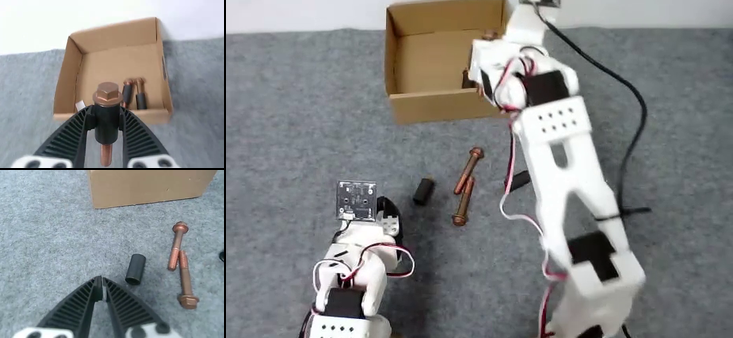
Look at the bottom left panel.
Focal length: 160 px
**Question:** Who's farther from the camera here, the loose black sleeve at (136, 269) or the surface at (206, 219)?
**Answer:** surface at (206, 219)

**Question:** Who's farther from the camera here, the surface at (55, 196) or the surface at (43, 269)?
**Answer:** surface at (55, 196)

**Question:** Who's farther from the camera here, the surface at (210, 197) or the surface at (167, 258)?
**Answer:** surface at (210, 197)

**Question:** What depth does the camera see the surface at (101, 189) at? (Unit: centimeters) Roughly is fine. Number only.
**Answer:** 23

